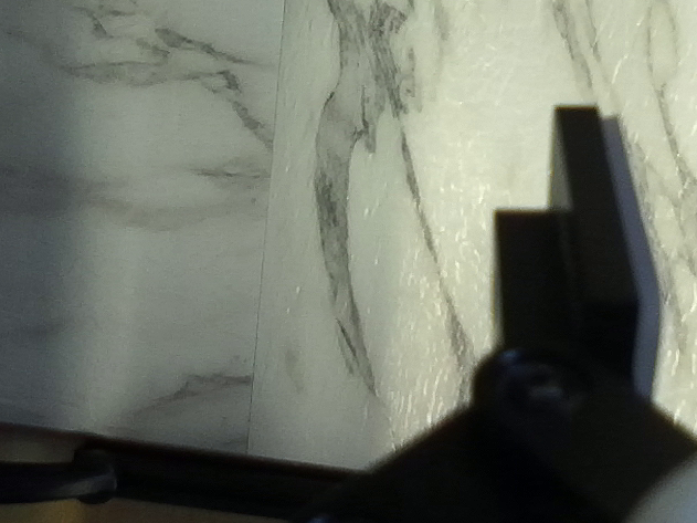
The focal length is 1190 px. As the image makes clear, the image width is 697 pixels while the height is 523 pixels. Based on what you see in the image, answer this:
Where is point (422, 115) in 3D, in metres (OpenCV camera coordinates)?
(0.035, -0.069, 0.561)

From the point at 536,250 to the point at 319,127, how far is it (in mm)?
452

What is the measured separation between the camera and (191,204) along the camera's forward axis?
1.935 feet

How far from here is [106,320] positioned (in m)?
0.609

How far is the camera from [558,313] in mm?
115

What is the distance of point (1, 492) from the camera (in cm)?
59.5

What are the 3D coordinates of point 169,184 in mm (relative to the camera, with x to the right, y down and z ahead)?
(-86, -38, 590)

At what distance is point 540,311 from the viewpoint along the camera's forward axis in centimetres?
11.7

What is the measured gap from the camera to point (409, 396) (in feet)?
1.935

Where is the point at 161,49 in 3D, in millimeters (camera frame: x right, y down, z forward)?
(-89, -102, 577)

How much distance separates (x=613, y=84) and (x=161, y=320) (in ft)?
0.815

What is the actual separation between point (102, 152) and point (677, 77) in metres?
0.279

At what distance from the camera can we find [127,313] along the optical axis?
607 mm

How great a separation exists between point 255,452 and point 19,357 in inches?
5.04

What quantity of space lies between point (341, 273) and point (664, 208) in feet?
0.516

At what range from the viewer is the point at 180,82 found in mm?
579

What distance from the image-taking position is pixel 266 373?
0.600m

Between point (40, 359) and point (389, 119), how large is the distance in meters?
0.215
